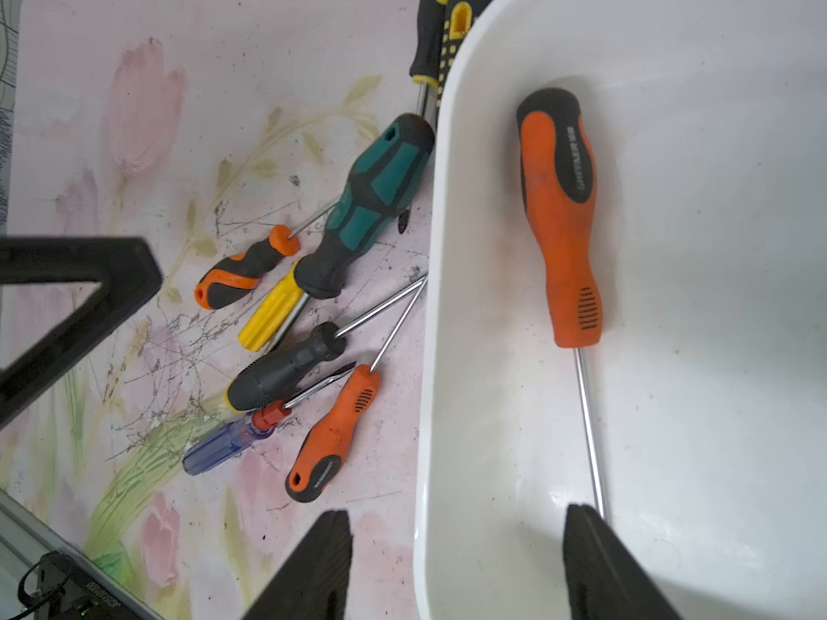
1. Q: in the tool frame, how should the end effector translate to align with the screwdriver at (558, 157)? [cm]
right: 4.1cm and up: 5.4cm
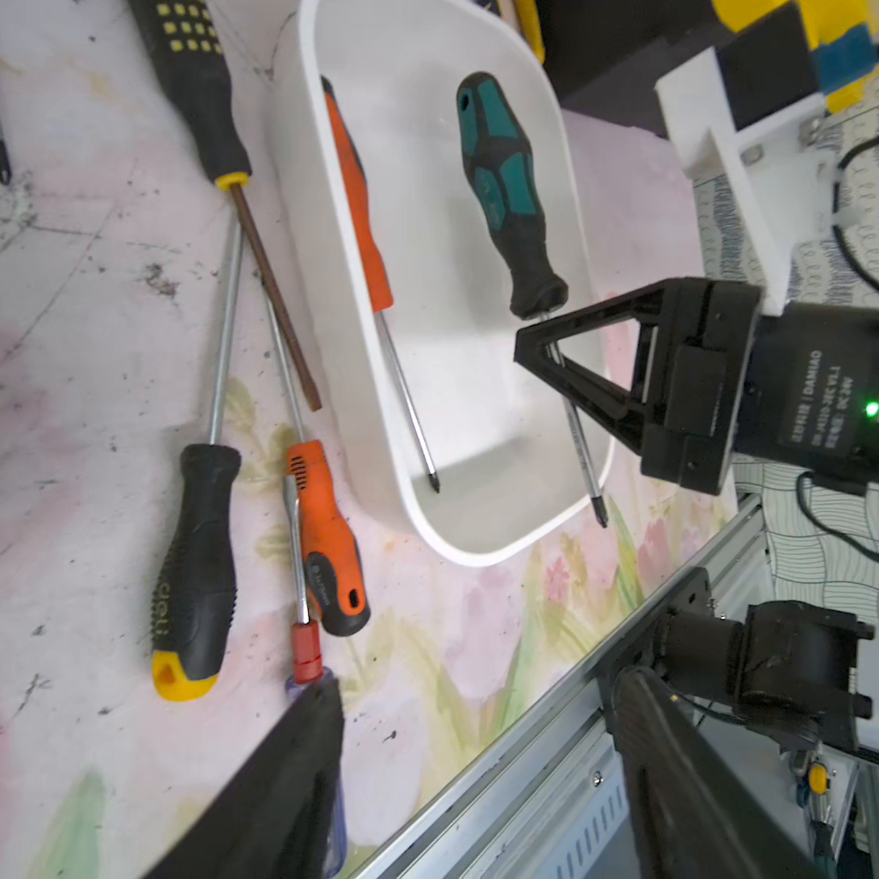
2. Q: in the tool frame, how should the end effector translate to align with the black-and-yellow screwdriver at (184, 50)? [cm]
left: 11.3cm and up: 12.4cm
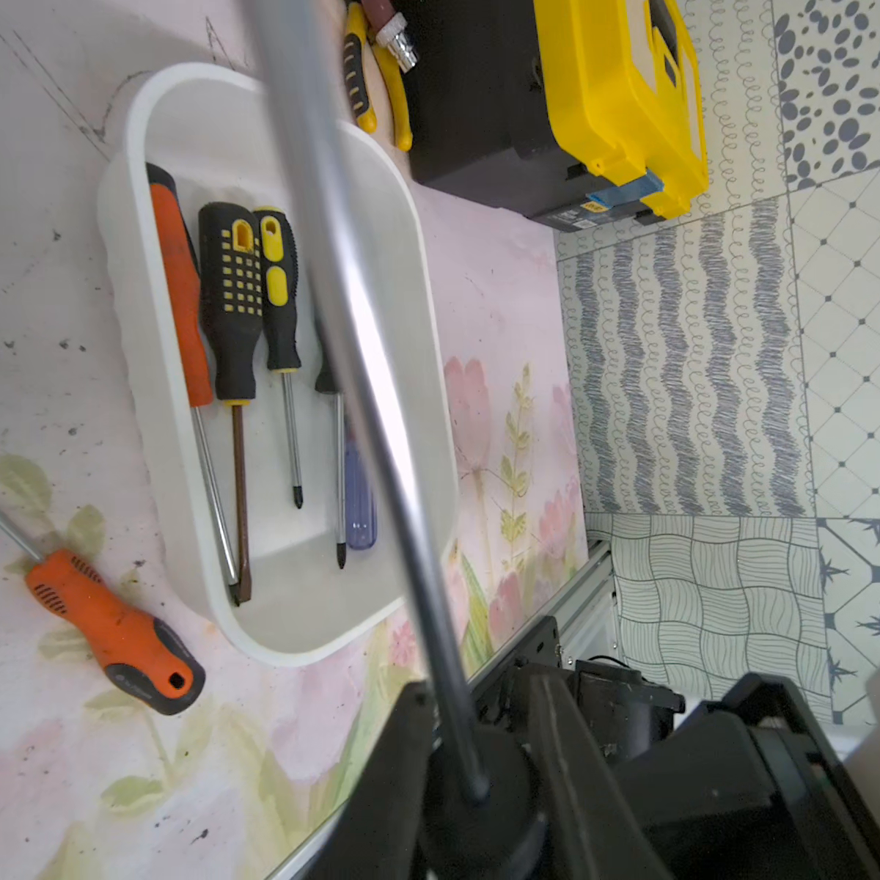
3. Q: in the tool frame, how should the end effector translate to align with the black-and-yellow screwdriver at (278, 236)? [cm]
left: 10.9cm and up: 5.4cm
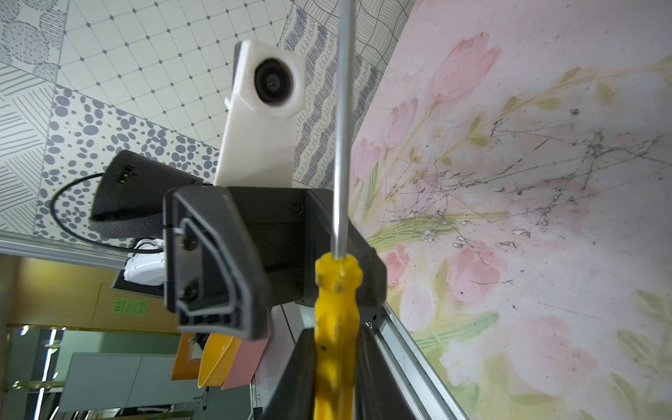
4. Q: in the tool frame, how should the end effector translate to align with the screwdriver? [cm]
right: 0.1cm and up: 3.5cm
